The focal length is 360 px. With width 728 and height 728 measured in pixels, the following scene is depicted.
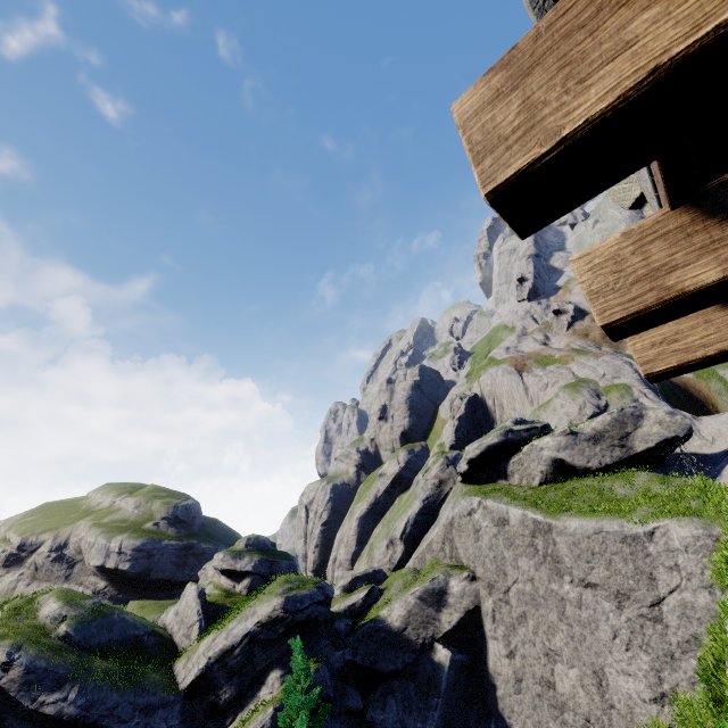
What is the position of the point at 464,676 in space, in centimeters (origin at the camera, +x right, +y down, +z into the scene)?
(816, 2531, 2950)

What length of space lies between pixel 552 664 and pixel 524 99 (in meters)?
34.0

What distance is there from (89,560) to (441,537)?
46.3m

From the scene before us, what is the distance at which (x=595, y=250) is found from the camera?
217 centimetres

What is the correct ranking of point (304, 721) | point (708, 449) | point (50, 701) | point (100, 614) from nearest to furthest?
point (304, 721), point (50, 701), point (100, 614), point (708, 449)

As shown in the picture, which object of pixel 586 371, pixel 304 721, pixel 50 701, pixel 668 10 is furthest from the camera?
pixel 586 371

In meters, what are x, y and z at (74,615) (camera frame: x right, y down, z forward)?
(-21.98, 19.13, 27.64)

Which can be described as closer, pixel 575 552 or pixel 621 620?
pixel 621 620

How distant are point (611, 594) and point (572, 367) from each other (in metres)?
39.6

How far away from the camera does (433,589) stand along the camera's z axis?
31109 mm

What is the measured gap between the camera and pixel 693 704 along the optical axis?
17172 millimetres

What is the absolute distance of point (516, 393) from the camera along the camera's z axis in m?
57.6

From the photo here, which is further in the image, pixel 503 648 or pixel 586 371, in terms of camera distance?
pixel 586 371

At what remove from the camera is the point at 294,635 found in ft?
87.5

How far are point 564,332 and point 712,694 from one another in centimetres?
6474

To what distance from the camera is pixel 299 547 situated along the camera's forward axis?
2756 inches

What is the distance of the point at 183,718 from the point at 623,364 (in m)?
59.1

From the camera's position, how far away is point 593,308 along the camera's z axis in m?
2.10

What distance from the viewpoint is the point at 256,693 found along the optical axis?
25.5 metres

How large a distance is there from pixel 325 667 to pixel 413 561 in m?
15.5

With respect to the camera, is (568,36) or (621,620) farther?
(621,620)

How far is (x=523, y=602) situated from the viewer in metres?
26.6

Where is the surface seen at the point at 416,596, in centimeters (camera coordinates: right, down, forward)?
(450, 1978, 3095)
